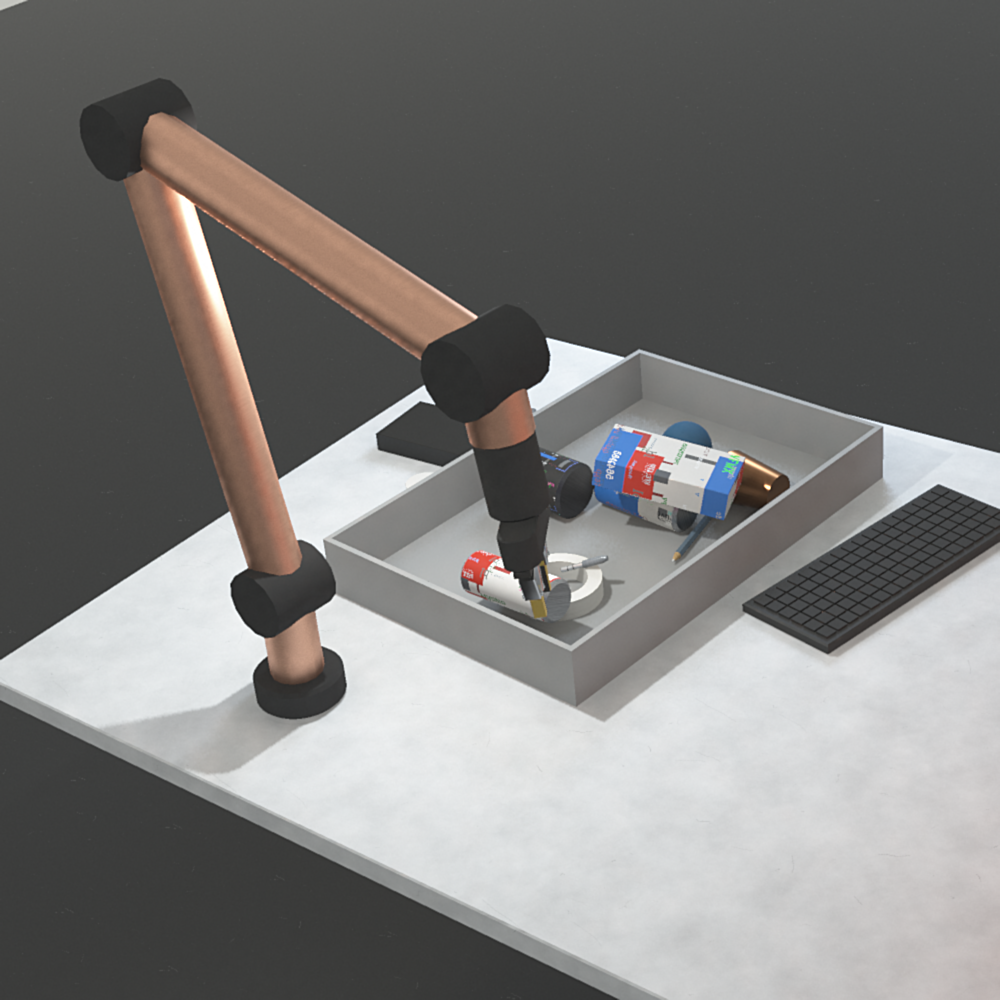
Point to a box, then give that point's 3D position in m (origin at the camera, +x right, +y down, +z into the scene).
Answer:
[668, 471], at (0.204, -0.034, 2.348)

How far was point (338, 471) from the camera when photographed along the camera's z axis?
8.650ft

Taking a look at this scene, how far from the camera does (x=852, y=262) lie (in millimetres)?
4515

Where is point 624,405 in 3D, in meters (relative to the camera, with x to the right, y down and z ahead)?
(0.173, -0.132, 2.702)

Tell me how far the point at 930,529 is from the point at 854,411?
158.4cm

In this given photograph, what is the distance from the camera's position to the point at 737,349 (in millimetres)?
4187

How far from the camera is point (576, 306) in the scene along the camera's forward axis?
14.596 feet

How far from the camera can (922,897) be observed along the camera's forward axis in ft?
5.999

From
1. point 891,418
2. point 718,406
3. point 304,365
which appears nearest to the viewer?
point 718,406

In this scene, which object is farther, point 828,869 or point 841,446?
point 841,446

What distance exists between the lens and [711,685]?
7.034ft

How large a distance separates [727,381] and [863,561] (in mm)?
400

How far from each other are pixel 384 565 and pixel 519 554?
22.67 inches

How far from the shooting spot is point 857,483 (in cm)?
244.7

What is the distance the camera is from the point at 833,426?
2502 millimetres

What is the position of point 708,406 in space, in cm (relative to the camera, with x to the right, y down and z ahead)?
(28.4, -12.7, 264.4)

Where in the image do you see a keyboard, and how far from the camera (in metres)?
(879, 569), 2.279 metres

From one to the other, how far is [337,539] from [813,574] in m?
0.571

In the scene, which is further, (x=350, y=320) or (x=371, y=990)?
(x=350, y=320)
